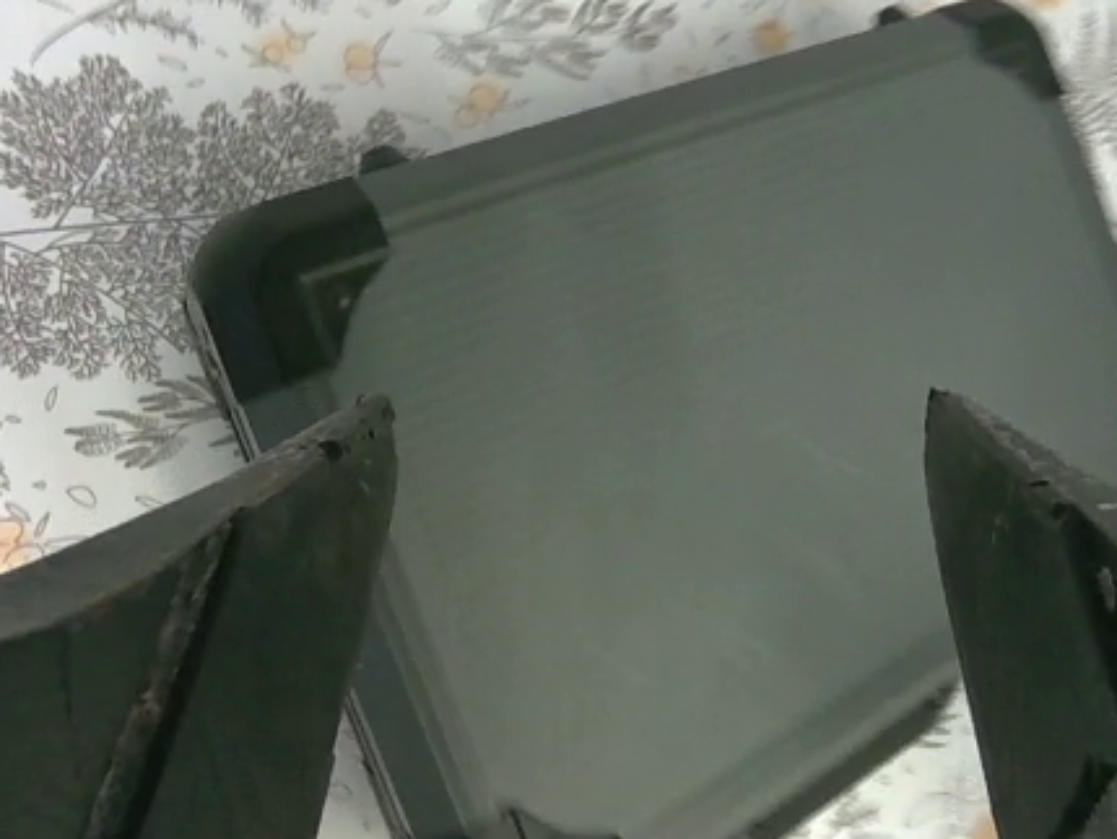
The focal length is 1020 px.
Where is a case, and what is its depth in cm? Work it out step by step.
Location: (658, 323)
Opposite edges: (591, 113), (842, 784)
Size in pixels = √((842 − 591)² + (784 − 113)²) = 716 px
Real size ≈ 21.4 cm
Distance from the camera = focal length × real size / size in pixels = 1020 × 21.4 / 716 = 30.5 cm
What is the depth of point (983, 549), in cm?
12.0
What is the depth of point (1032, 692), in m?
0.104
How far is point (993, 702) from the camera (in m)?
0.117
